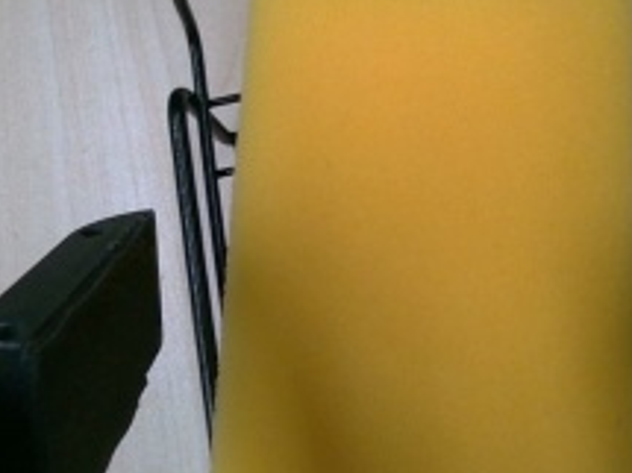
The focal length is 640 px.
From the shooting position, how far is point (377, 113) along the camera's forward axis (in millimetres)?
104

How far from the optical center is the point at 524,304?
97mm

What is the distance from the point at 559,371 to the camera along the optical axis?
9.5 centimetres

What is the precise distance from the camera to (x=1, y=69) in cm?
19.8

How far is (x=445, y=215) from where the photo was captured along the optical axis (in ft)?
0.33

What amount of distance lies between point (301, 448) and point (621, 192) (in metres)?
0.06

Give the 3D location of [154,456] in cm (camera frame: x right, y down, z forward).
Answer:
(-4.3, 5.9, 17.8)

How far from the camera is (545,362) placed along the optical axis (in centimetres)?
9.5

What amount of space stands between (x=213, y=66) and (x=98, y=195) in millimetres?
51

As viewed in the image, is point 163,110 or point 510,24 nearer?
point 510,24

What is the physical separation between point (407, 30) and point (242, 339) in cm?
5.7

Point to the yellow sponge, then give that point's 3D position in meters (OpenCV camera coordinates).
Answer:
(436, 245), at (0.019, 0.001, 0.100)

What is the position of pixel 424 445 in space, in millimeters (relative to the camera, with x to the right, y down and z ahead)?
(16, 31, 96)

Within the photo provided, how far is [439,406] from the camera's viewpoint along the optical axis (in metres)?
0.10

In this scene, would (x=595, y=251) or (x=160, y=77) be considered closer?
(x=595, y=251)

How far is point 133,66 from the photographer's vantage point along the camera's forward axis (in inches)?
7.55

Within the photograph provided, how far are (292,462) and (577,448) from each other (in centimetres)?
4.2
